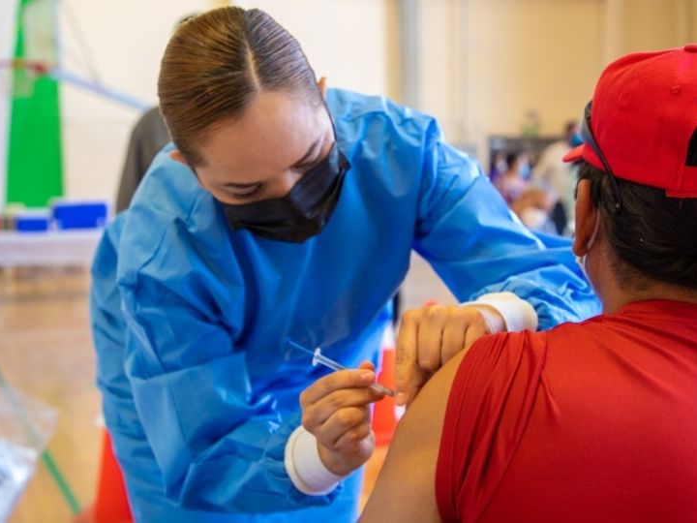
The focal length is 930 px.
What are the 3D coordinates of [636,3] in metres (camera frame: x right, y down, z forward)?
(3.19, -2.86, 10.26)

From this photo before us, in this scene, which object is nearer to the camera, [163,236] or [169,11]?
[163,236]

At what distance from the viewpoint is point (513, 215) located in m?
1.38

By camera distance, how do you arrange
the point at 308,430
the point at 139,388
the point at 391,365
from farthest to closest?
the point at 391,365 > the point at 139,388 > the point at 308,430

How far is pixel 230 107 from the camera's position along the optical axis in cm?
104

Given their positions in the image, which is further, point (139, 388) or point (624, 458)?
point (139, 388)

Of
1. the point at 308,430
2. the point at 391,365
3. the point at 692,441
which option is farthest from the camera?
the point at 391,365

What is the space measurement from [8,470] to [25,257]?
406cm

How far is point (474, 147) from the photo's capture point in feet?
34.5

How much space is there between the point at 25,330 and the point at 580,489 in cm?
542

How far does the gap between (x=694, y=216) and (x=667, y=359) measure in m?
0.12

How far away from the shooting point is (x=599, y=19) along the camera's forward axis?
422 inches

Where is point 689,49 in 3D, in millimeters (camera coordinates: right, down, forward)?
(301, -187, 816)

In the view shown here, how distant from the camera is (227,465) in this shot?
1.17 meters

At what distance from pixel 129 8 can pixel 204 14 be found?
8.84m

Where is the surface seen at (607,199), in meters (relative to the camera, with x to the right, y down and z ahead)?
(0.23, -0.06, 0.84)

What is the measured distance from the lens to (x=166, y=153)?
1.37 m

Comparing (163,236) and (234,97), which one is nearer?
(234,97)

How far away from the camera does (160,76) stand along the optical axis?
1087 millimetres

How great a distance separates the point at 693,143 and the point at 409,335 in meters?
0.33

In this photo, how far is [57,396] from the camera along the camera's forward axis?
4082mm

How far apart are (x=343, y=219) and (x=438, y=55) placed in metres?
9.33

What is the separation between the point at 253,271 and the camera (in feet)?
4.28
